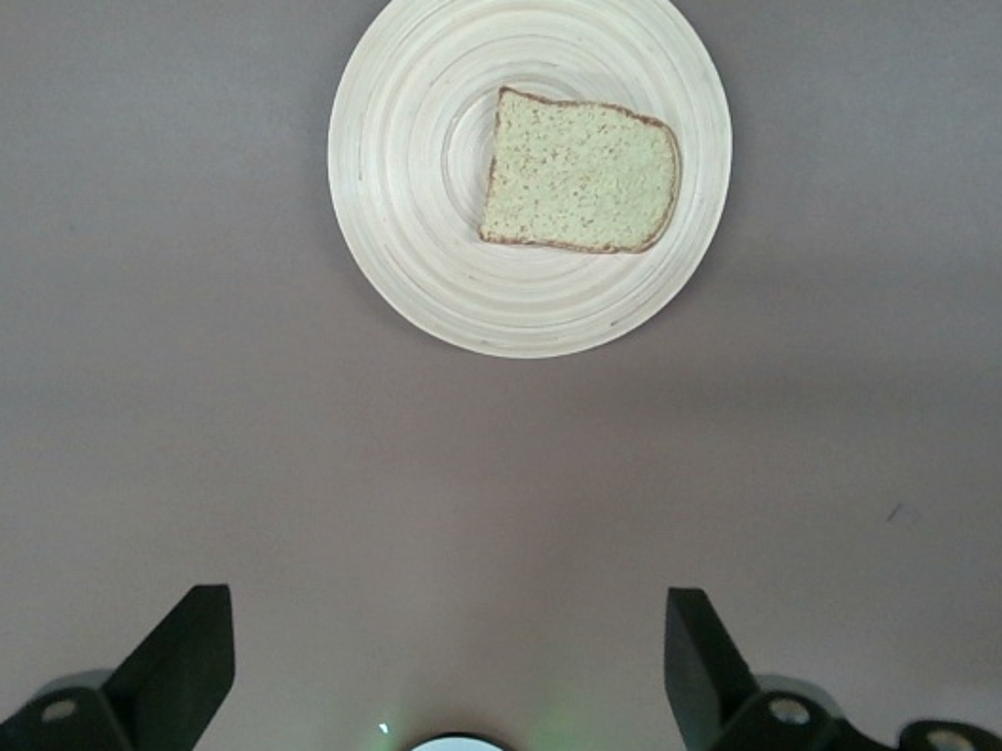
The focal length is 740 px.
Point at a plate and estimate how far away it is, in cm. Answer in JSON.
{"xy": [534, 18], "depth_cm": 54.4}
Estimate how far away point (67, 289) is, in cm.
62.8
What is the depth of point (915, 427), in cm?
62.6
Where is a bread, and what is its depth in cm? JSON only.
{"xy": [585, 173], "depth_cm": 55.7}
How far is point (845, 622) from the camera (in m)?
0.67
